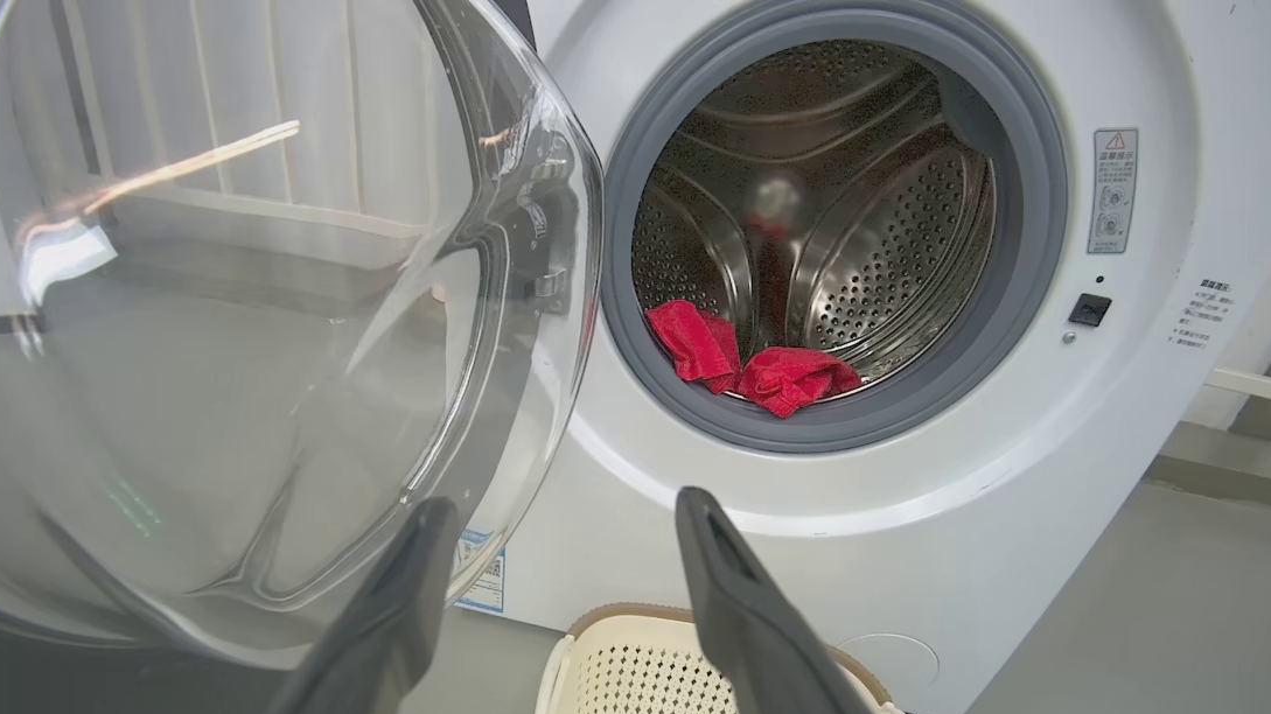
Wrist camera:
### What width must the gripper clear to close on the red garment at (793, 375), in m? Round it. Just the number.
0.09

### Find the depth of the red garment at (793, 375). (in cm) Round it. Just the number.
51

